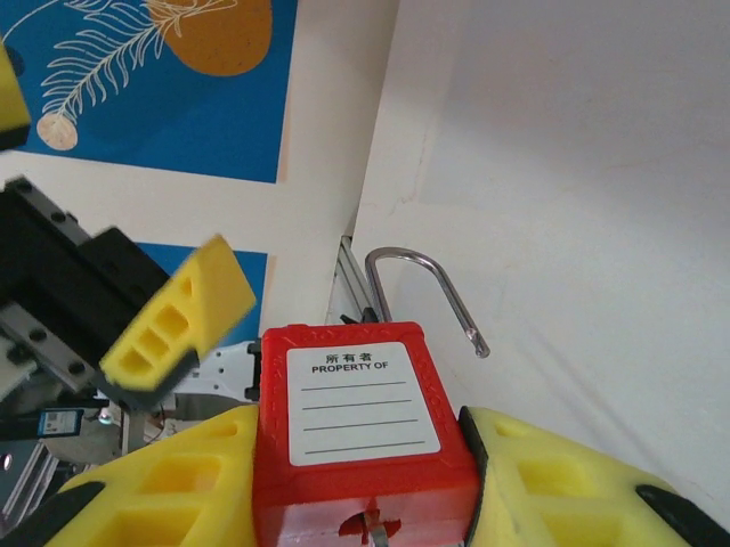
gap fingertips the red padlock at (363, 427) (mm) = 15
